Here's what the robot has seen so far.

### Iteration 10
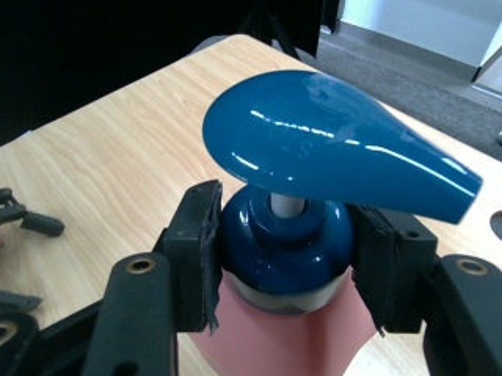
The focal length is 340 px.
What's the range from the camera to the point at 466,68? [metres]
The point at 466,68 sits about 1.46 metres away.

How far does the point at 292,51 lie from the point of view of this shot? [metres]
Roughly 1.48 metres from the viewpoint.


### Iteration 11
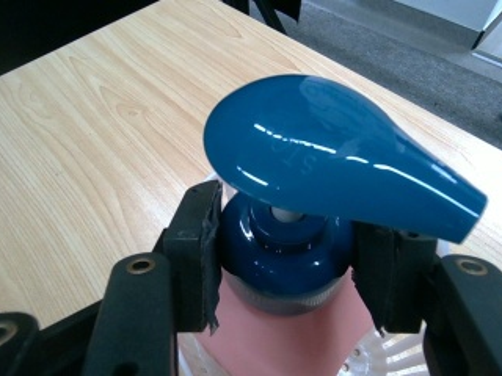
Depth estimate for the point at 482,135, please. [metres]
1.10 metres, roughly.

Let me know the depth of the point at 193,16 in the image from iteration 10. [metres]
It's 1.37 metres away.

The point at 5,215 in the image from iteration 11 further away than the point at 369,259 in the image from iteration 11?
Yep

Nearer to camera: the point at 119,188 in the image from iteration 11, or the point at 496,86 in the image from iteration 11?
The point at 119,188 in the image from iteration 11 is closer.

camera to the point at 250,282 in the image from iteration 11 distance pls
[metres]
Approximately 0.08 metres.

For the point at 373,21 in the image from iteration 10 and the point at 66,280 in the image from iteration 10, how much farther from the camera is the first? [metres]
1.32 metres.

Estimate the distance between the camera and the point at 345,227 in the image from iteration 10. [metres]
The camera is 0.09 metres from the point at 345,227 in the image from iteration 10.

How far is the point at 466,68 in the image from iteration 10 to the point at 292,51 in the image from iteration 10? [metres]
Around 0.76 metres.

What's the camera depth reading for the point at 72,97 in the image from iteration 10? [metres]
It's roughly 1.23 metres from the lens.

